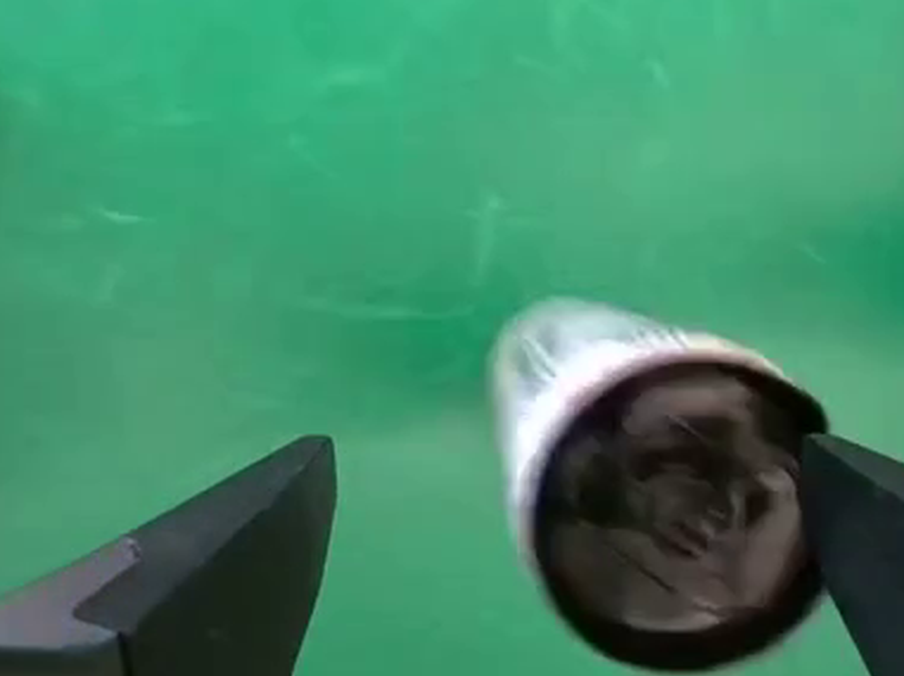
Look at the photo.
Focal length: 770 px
Is the tall white can near (660, 504) inside 0.39 inches of the manipulator's finger tips? Answer yes or no.
No
